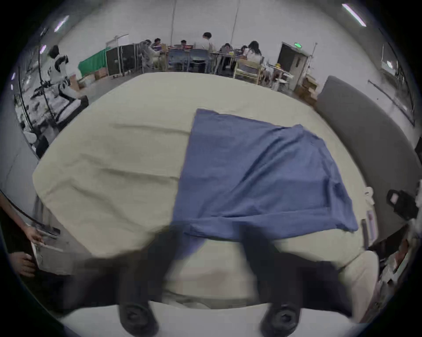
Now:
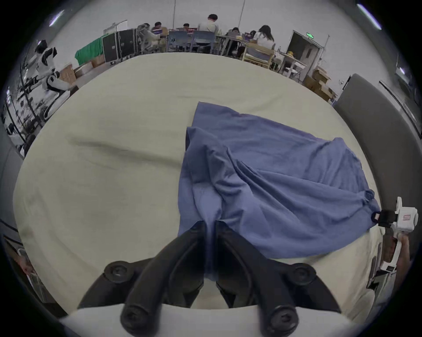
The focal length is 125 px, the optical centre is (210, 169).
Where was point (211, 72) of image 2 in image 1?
[206, 90]
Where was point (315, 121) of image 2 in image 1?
[281, 116]
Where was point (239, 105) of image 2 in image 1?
[223, 110]
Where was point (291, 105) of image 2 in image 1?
[262, 108]
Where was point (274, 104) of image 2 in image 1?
[247, 108]
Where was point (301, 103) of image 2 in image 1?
[273, 105]
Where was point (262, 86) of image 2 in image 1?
[242, 97]
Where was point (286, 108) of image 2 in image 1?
[256, 109]
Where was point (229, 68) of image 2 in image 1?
[219, 86]
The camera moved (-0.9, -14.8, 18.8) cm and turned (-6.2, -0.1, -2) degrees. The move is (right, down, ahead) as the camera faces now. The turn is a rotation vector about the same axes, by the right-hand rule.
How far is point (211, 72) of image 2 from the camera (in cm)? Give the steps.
Same point in image 1: (206, 90)
Lens distortion: too large to triangulate
Depth by eye ≈ 42.1 cm
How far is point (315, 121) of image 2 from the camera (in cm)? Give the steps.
Same point in image 1: (281, 116)
Lens distortion: too large to triangulate
Depth by eye ≈ 35.5 cm
